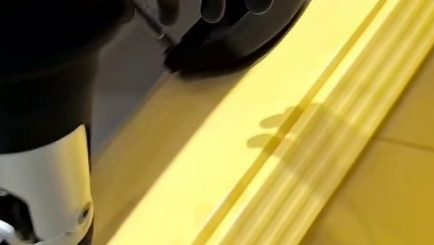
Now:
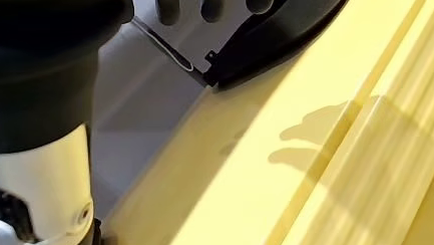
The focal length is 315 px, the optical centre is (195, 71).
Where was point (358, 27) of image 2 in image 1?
[299, 54]
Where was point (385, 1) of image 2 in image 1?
[324, 34]
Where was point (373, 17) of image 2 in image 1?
[312, 48]
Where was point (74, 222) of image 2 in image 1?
on the gripper
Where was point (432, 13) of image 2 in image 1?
[353, 62]
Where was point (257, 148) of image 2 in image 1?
[202, 153]
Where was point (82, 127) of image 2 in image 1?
on the gripper
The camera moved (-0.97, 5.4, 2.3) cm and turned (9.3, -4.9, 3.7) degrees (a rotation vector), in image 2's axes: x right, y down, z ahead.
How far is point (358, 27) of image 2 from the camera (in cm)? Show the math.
Same point in image 1: (299, 54)
Lens distortion: small
Without the rotation = (299, 54) rotated by (-9.3, 4.9, -3.7) degrees = (330, 98)
Parallax in y = 98 - 27 = 71 px
Pixels from centre = 98 - 71 = 27 px
Depth = (focal length * move down - pixels from centre * move ahead) / parallax = (315 * 5.4 - 27 * 2.3) / 71 = (1701 - 62.1) / 71 = 1638.9 / 71 = 23.1 cm
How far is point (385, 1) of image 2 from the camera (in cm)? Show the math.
Same point in image 1: (324, 34)
Lens distortion: small
Without the rotation = (324, 34) rotated by (-9.3, 4.9, -3.7) degrees = (354, 75)
Parallax in y = 75 - 1 = 74 px
Pixels from centre = 75 - 71 = 4 px
Depth = (focal length * move down - pixels from centre * move ahead) / parallax = (315 * 5.4 - 4 * 2.3) / 74 = (1701 - 9.2) / 74 = 1691.8 / 74 = 22.9 cm
